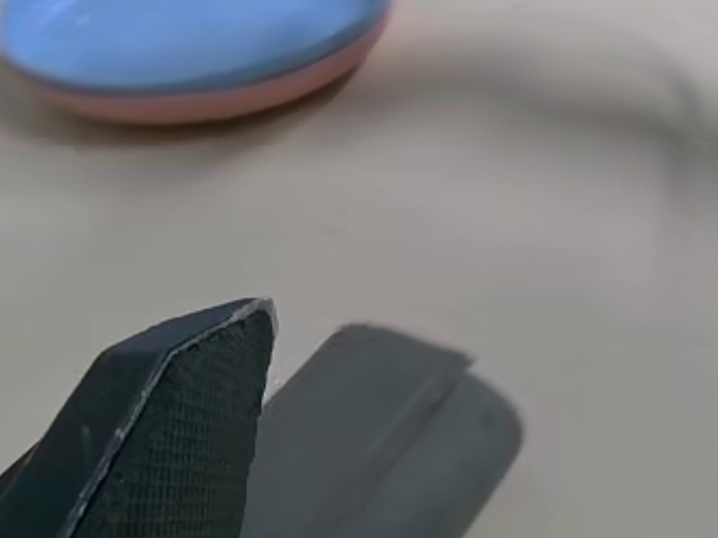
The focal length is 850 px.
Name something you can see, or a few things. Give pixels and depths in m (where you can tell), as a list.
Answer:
- salmon pink plate (208, 95): 0.378 m
- case (339, 483): 0.232 m
- light blue plate (187, 5)

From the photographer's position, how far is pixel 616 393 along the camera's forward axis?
0.243 meters

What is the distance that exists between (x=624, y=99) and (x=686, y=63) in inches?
1.79

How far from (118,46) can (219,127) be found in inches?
4.12

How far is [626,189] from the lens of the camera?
0.317 meters

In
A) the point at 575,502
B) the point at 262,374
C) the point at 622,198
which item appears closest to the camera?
the point at 262,374

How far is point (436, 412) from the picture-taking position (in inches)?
9.67

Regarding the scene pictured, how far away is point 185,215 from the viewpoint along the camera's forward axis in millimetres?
343

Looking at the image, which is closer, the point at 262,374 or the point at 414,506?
the point at 262,374

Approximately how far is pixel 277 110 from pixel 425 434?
0.205 metres

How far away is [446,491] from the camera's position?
226 mm

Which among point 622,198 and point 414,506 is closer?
point 414,506

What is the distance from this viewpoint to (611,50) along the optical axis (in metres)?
0.397

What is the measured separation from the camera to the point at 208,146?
38.1 centimetres

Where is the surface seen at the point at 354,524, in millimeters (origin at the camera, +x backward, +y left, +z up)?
(-222, 1, -66)

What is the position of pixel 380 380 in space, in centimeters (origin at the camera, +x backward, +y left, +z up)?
(-25.7, -0.7, -3.3)

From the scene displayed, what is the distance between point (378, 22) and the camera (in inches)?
16.00
